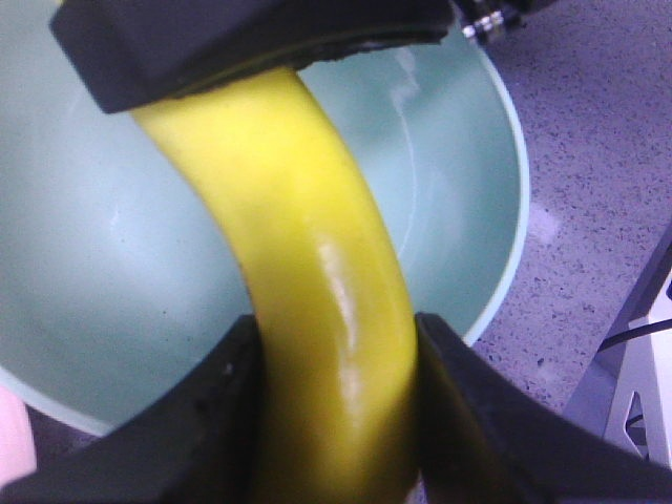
Find the depth of the bowl at (x=84, y=240). I need it in centimetres. Roughly is fine. Format: JSON
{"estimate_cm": 20}

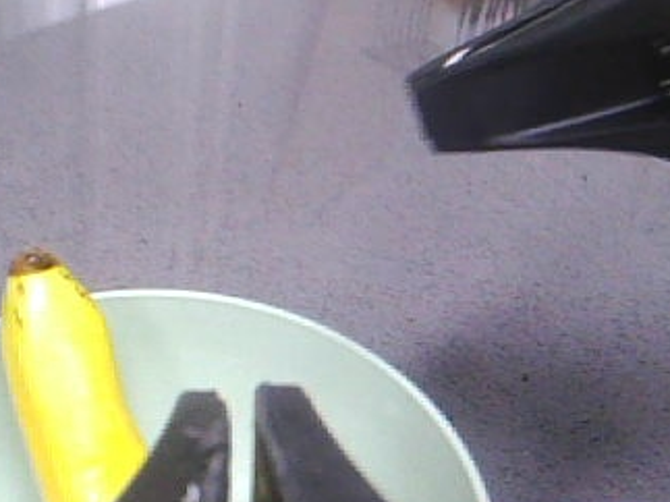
Find the depth of point (x=540, y=442). I need it in centimetres. Roughly is fine. Format: JSON
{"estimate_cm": 51}

